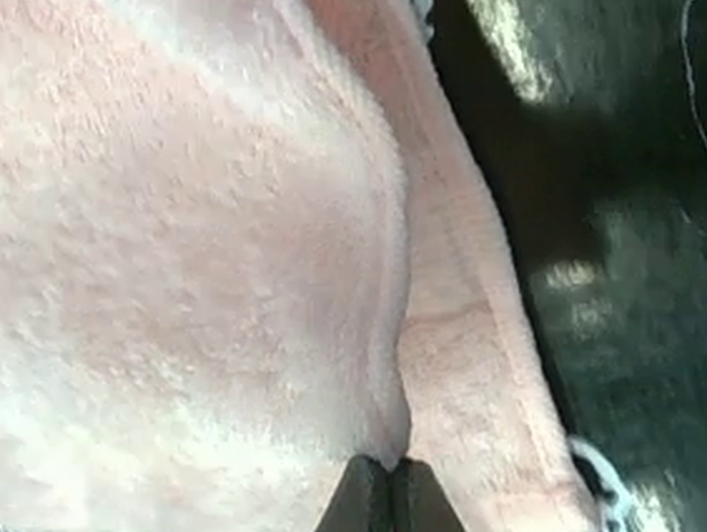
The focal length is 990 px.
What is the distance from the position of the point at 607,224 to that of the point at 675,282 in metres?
0.02

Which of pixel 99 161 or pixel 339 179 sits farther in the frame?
pixel 99 161

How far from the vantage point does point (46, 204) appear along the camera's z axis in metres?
0.21

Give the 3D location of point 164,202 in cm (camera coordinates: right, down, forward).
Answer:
(-3.7, -1.2, 19.9)

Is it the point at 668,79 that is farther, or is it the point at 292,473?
the point at 292,473

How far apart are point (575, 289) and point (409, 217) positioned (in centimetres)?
3.3

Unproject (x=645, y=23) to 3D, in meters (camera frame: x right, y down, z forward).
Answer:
(0.044, -0.036, 0.149)

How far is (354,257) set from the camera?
0.597 feet

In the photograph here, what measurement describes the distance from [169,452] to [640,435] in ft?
0.36

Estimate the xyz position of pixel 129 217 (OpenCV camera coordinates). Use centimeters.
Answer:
(-4.5, -1.0, 20.4)

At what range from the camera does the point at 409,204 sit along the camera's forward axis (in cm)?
17.8

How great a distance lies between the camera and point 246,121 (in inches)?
7.11

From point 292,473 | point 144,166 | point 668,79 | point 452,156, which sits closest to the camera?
point 668,79

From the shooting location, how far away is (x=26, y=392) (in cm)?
24.4

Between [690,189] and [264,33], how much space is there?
0.245 ft

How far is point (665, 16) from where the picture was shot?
147 millimetres

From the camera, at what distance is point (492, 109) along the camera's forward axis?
167 mm

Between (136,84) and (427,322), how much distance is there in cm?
7.1

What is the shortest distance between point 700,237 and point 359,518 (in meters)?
0.08

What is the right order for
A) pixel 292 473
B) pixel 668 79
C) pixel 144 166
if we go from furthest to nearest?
pixel 292 473 > pixel 144 166 > pixel 668 79

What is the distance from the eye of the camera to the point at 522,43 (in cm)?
15.9

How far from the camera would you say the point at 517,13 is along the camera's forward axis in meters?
0.16

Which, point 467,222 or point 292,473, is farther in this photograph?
point 292,473
